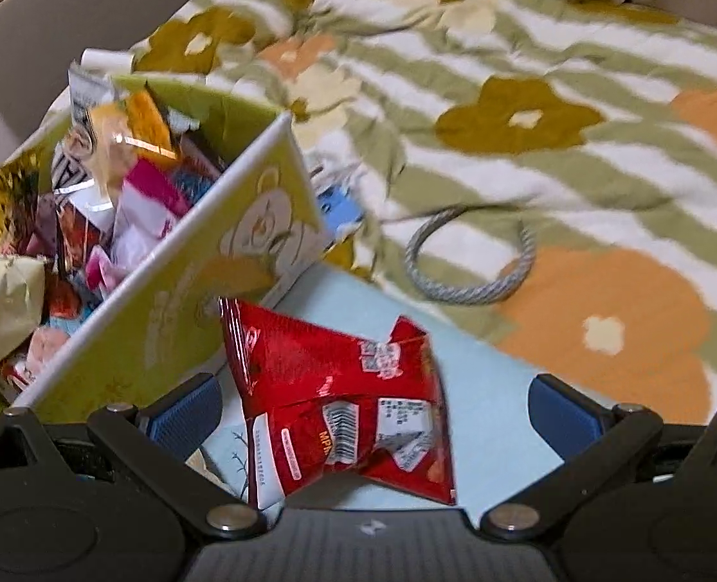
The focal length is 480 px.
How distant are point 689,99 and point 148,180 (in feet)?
2.646

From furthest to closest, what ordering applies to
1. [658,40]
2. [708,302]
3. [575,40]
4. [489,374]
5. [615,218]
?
1. [575,40]
2. [658,40]
3. [615,218]
4. [708,302]
5. [489,374]

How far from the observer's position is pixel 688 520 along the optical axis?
0.048 meters

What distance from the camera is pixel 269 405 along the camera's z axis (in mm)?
225

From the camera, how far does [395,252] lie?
23.11 inches

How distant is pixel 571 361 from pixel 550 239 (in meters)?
0.165

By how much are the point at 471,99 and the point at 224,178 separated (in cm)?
62.1

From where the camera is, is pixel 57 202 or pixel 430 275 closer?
pixel 57 202

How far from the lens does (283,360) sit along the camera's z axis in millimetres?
233

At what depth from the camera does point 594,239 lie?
0.523 m

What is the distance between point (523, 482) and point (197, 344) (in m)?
0.205

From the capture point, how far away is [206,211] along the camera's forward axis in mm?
237

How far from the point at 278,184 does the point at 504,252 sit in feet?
1.142

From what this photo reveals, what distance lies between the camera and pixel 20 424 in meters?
0.075

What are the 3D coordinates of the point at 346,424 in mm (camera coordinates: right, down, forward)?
(-6, 64, 222)

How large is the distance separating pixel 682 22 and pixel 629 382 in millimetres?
889

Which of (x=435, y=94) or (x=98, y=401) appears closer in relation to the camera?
(x=98, y=401)

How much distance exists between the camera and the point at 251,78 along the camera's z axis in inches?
32.08

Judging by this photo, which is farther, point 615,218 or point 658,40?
point 658,40

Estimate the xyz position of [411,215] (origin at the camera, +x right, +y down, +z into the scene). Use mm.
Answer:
(68, -98, 616)

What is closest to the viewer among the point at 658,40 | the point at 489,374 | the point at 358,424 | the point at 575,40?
the point at 358,424

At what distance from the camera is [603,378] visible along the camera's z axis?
42.8 centimetres

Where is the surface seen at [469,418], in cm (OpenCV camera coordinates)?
(6.4, 7.4, 26.6)
